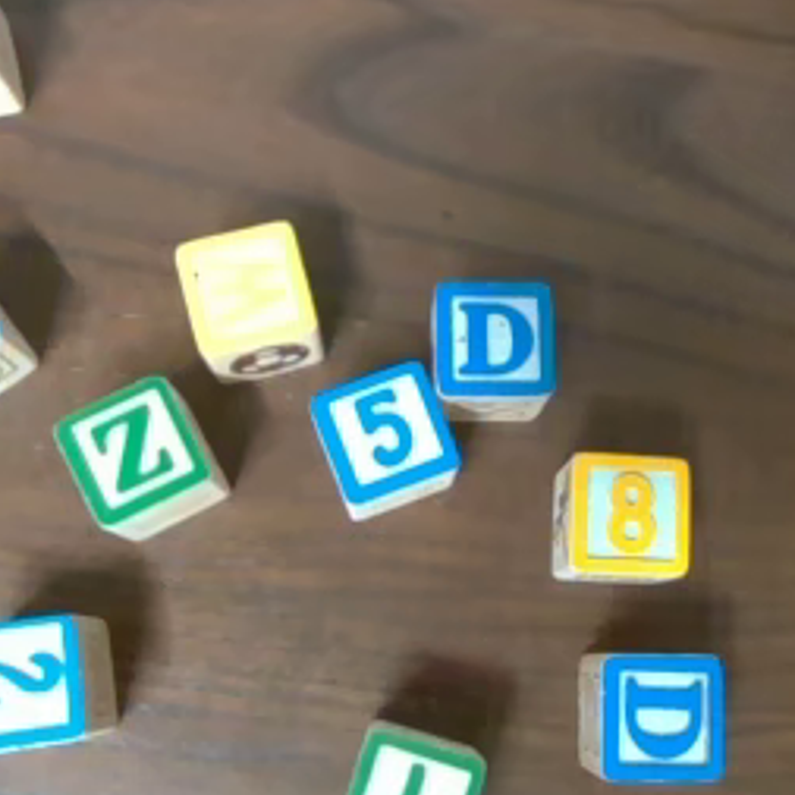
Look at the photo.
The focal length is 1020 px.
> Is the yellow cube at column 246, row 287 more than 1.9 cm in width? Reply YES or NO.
YES
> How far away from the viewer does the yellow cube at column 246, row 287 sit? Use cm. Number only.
25.9
